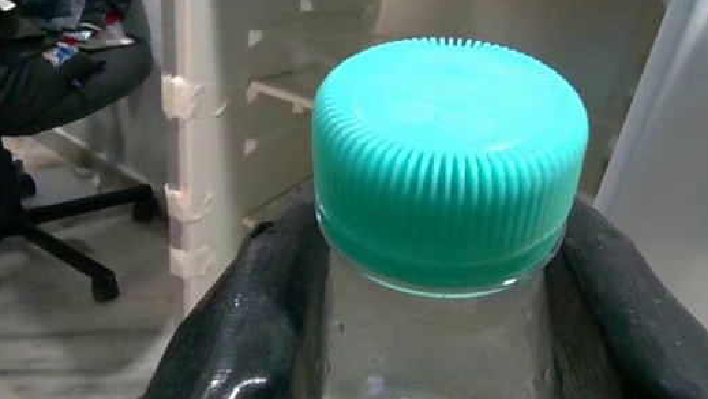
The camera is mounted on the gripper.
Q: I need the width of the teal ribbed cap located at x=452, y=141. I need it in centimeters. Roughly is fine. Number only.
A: 3
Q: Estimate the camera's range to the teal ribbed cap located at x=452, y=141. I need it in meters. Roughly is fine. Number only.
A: 0.06
